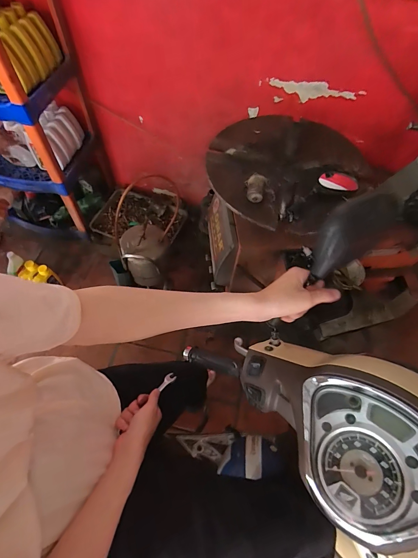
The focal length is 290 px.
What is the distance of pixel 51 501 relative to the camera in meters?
0.380

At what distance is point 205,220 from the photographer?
1590 millimetres

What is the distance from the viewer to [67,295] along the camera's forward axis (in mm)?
340

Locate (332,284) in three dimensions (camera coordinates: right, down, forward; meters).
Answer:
(0.460, 0.021, 1.067)

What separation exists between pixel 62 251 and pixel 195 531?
5.265 ft

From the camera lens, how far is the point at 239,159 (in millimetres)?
922

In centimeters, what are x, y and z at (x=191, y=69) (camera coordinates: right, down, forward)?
(-7.5, -91.5, 125.4)

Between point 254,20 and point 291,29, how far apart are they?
13.5cm

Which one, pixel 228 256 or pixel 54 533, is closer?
pixel 54 533

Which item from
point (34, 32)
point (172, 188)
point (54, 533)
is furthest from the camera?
point (172, 188)

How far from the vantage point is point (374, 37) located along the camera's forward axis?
0.994m

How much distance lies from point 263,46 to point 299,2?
0.160 m

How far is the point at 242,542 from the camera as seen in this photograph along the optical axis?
0.411m

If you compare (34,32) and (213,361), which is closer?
(213,361)

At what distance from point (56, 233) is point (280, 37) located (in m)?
1.448

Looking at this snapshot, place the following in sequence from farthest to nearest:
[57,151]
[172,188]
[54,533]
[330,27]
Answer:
[172,188] > [57,151] > [330,27] > [54,533]

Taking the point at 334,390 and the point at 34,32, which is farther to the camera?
the point at 34,32

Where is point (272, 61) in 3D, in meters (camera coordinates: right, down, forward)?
(0.246, -0.841, 1.113)

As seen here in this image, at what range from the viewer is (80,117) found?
143.7cm

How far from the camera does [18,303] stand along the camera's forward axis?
0.284m

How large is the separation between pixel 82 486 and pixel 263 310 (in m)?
0.365

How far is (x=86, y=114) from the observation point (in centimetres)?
138.9

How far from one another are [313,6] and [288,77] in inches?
8.69
